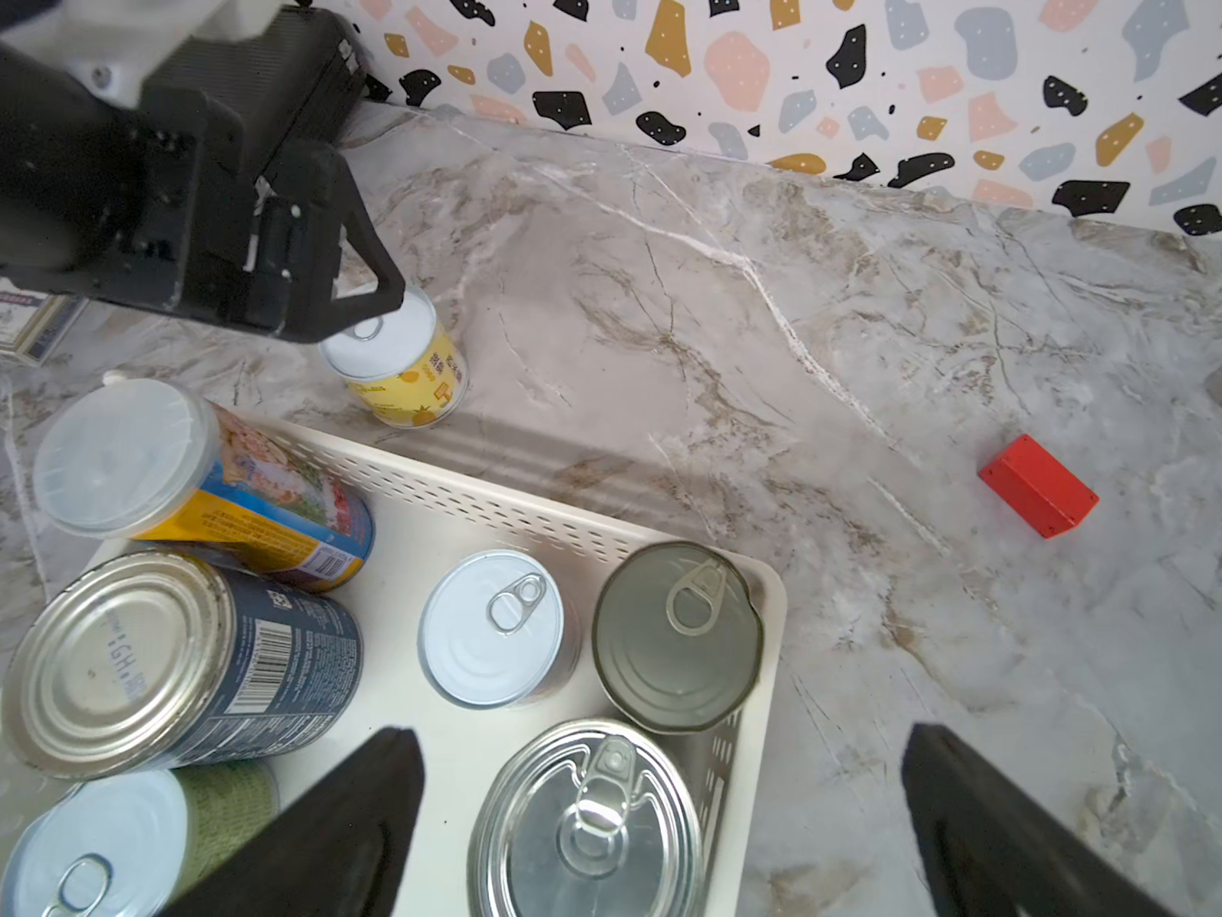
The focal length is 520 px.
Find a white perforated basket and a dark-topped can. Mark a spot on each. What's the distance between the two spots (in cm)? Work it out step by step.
White perforated basket: at (762, 639), depth ≈ 22.1 cm
Dark-topped can: at (678, 634), depth ≈ 22.2 cm
Difference across the image ≈ 3.6 cm
Depth difference = 22.2 - 22.1 = 0.1 cm
Distance = √(difference across the image² + depth difference²) = √(3.6² + 0.1²) = 3.6 cm
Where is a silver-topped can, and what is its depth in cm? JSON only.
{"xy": [586, 823], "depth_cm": 19.5}
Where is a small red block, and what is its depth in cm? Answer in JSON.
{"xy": [1038, 486], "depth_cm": 33.4}
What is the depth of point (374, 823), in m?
0.082
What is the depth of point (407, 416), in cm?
36.5
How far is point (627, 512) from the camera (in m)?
0.355
